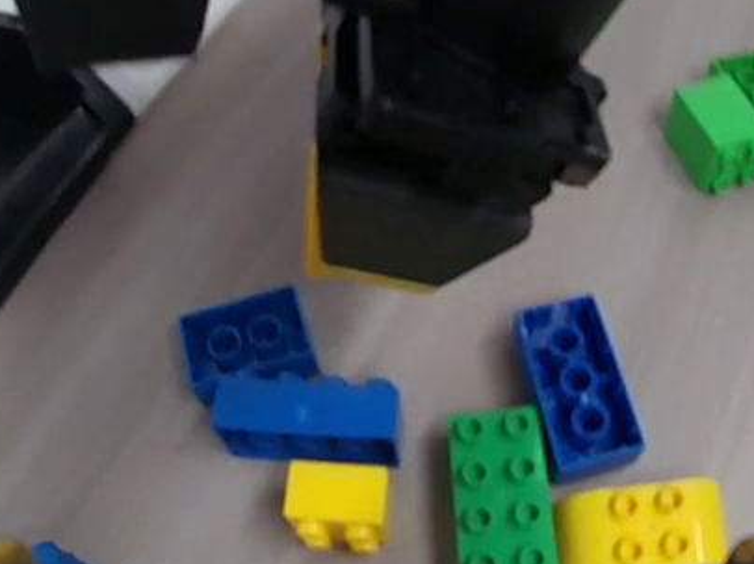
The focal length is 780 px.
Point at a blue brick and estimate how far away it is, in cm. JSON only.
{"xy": [595, 433], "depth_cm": 25.7}
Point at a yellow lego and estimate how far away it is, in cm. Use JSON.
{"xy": [636, 531], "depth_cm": 22.9}
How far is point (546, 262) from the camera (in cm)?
31.8
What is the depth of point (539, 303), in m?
0.307
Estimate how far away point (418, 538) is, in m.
0.256
